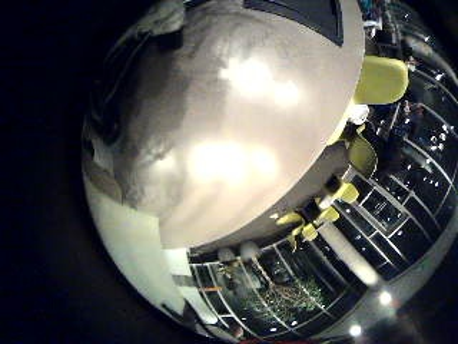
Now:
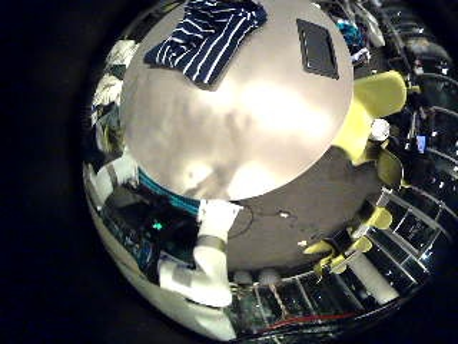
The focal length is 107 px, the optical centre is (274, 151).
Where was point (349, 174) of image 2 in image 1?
hidden
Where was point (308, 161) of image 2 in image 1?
[260, 208]
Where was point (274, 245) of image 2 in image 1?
hidden
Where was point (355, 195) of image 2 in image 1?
[323, 170]
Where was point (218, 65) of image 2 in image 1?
out of view
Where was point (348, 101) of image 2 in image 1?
[350, 94]
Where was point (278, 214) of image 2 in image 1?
hidden
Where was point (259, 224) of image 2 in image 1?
hidden
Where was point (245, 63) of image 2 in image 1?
out of view
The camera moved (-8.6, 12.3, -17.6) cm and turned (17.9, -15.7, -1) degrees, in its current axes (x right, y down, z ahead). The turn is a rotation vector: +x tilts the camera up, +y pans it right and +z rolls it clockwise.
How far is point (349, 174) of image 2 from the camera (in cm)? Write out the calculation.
In image 1: hidden, so can't triangulate
Depth ≈ 143.3 cm
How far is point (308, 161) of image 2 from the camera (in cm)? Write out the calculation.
In image 1: (260, 208)
Lens distortion: too large to triangulate
Depth ≈ 31.5 cm
